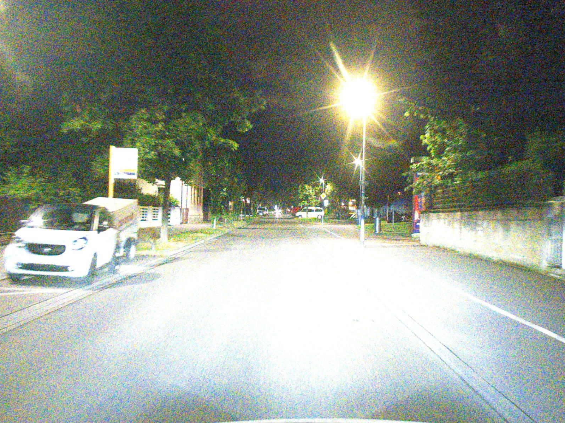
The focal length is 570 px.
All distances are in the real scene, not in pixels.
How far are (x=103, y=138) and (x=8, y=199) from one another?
710 centimetres

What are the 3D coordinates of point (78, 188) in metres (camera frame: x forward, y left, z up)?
(25.83, 9.13, 1.00)

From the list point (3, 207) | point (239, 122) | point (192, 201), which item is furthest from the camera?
point (192, 201)

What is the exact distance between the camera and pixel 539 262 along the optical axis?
13677 mm

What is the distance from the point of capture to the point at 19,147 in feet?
78.0

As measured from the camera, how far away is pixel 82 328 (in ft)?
24.8

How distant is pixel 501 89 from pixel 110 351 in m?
19.1

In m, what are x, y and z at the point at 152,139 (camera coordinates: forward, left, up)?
(19.54, 4.42, 2.36)

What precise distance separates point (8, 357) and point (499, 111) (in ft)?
52.0

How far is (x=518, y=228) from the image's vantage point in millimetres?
14979

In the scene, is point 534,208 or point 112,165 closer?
point 534,208

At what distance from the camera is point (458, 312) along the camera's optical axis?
27.7 feet

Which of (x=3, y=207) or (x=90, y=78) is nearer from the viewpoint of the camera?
(x=3, y=207)

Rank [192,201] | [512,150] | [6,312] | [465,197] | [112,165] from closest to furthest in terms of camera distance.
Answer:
1. [6,312]
2. [512,150]
3. [465,197]
4. [112,165]
5. [192,201]

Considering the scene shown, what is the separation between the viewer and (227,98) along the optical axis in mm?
23261

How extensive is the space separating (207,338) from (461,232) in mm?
14666

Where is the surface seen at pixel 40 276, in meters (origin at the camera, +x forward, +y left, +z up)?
(11.16, 4.67, -1.19)

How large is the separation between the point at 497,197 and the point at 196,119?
1083 centimetres

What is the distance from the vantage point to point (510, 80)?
68.5ft

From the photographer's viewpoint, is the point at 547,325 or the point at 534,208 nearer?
the point at 547,325

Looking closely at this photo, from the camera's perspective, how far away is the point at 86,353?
20.6 ft

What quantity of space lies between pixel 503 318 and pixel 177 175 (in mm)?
16707

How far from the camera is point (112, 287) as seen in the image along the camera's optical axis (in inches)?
453
